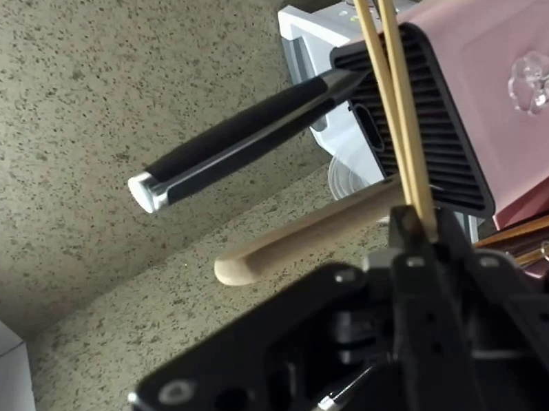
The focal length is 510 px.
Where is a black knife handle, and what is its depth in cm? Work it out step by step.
Location: (243, 142)
Endpoints: (238, 112), (262, 155)
Span in pixels = √((262 − 238)² + (155 − 112)²) = 49 px
Real span ≈ 2.1 cm
Depth = focal length × real span ÷ span in pixels = 510 × 2.1 ÷ 49 = 21.9 cm
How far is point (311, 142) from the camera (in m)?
0.738
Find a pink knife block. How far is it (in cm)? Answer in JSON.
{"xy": [508, 57], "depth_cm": 21.3}
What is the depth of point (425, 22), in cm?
19.8
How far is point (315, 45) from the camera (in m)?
0.608
